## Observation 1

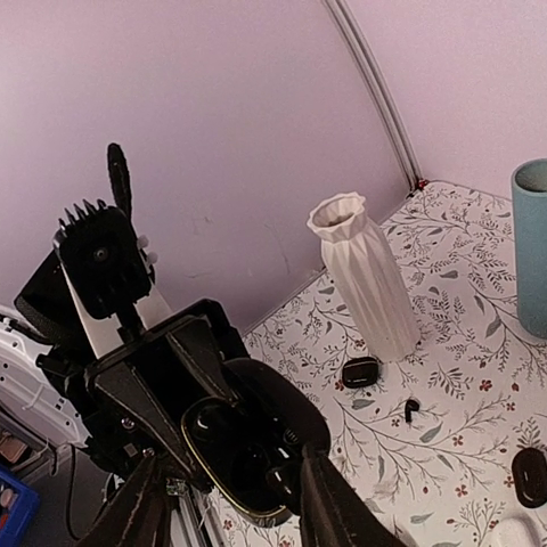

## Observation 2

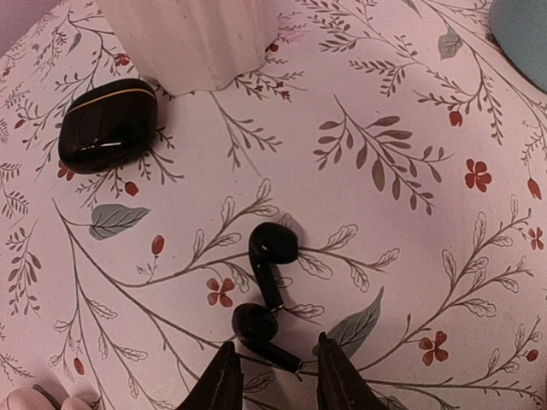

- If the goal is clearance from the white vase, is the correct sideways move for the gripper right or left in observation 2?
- right
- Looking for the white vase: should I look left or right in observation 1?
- right
